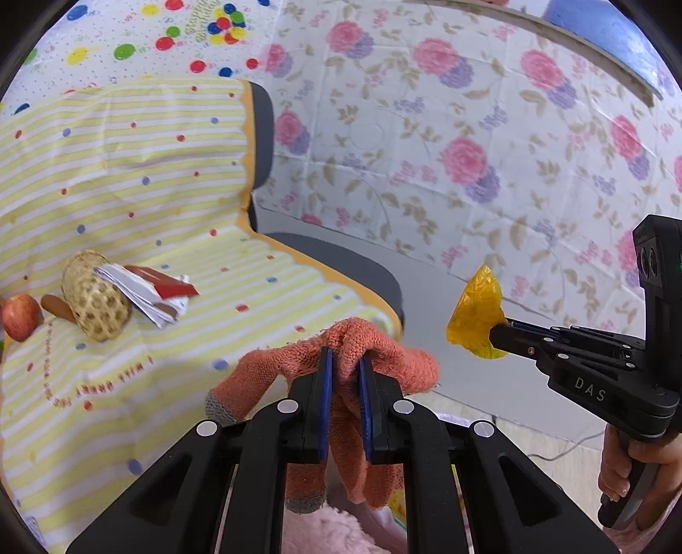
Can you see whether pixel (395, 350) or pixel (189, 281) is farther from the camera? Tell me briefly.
When pixel (395, 350) and pixel (189, 281) are compared by camera distance, the farther is pixel (189, 281).

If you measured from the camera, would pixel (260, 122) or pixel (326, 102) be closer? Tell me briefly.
Between pixel (260, 122) and pixel (326, 102), the one more in the foreground is pixel (260, 122).

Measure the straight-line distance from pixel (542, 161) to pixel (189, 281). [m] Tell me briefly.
Pixel (542, 161) and pixel (189, 281) sit about 0.723m from each other.

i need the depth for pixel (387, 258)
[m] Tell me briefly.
The camera sees pixel (387, 258) at a depth of 0.696m.

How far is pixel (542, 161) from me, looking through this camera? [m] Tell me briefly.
Pixel (542, 161) lies at roughly 0.401m from the camera.

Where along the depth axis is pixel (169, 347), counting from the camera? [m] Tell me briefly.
Pixel (169, 347) appears at a camera distance of 0.226m.

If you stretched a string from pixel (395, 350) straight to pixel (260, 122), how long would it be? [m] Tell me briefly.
The real-world distance between pixel (395, 350) and pixel (260, 122) is approximately 0.539m.

